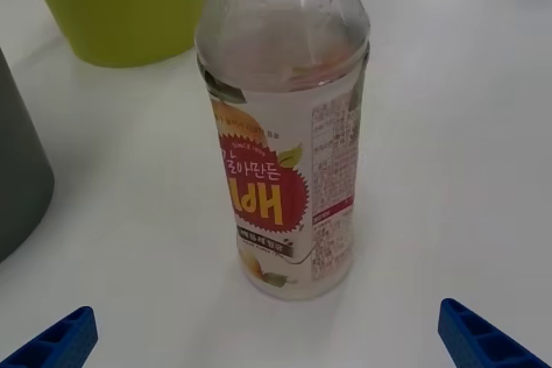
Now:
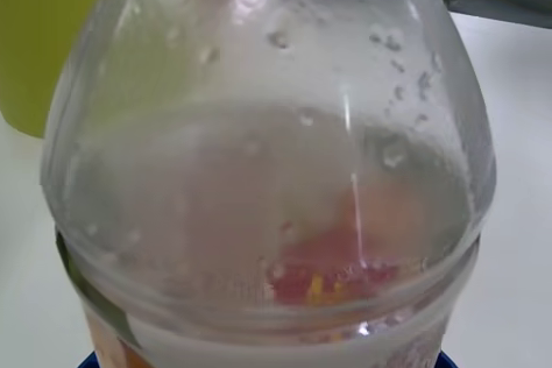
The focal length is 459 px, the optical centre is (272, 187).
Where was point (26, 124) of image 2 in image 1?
[96, 55]
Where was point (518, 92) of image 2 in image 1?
out of view
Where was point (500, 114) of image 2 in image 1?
out of view
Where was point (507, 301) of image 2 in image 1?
[461, 126]
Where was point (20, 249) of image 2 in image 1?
[122, 137]
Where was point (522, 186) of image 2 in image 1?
[484, 48]
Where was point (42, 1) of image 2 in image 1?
out of view
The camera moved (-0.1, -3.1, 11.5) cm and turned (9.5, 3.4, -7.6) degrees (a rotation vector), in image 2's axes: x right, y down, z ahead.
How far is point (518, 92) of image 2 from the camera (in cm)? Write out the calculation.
Same point in image 1: out of view, so can't triangulate
Estimated depth ≈ 47.3 cm
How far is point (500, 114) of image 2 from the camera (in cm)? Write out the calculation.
Same point in image 1: out of view, so can't triangulate
Estimated depth ≈ 42.9 cm
